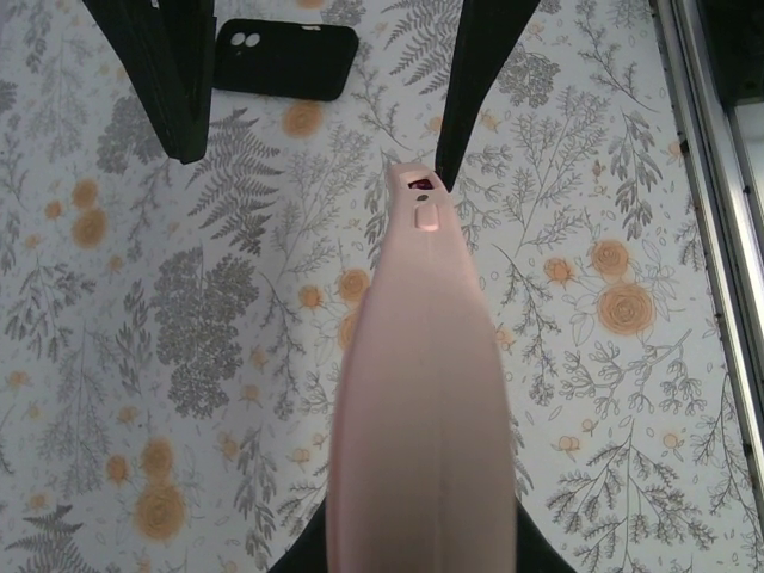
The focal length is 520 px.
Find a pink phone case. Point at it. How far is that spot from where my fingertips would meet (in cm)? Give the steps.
Where the fingertips would meet: at (420, 472), depth ≈ 9.5 cm
Pink phone case: at (420, 486), depth ≈ 6.0 cm
Ahead = object depth - fingertip depth = 6.0 - 9.5 = -3.5 cm
Right of the fingertips ≈ -0.1 cm
Down from the fingertips ≈ -1.1 cm
Distance = √(ahead² + right² + down²) = √((-3.5)² + (-0.1)² + (-1.1)²) = 3.7 cm
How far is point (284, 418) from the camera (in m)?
0.415
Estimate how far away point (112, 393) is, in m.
0.455
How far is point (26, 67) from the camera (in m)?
0.584
